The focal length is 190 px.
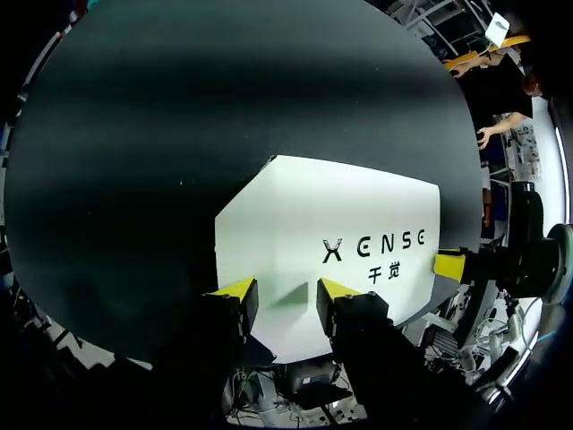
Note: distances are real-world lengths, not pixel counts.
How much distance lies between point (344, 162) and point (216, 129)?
118mm

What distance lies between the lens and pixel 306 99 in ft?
0.515

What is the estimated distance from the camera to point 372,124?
0.599 feet

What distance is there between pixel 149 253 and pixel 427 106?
17.23 inches

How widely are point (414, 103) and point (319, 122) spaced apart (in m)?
0.201

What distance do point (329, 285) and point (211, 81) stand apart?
18.5cm

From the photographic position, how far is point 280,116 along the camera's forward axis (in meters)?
0.150

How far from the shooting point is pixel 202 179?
13.2 cm

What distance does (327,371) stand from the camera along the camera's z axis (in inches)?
27.31

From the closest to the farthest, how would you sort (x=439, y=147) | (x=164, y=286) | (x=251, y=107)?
(x=164, y=286)
(x=251, y=107)
(x=439, y=147)

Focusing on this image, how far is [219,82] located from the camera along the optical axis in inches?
5.17

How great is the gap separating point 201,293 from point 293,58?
24.0cm

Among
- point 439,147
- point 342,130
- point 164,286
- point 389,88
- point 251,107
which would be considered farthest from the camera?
point 439,147

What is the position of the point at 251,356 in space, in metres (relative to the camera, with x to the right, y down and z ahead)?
(-0.036, 0.143, 0.143)

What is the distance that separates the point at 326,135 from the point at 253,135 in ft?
0.220

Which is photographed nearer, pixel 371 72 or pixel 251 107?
pixel 251 107

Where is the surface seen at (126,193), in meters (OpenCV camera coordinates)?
(-0.129, -0.014, 0.110)

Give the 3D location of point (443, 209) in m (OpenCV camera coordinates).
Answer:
(0.261, -0.003, 0.239)

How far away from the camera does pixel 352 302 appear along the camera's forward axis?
0.080 metres

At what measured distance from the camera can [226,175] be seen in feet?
0.450

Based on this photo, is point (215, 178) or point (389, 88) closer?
point (215, 178)

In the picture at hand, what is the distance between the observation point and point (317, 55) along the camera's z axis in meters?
0.161

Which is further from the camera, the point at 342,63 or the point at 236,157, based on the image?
the point at 342,63
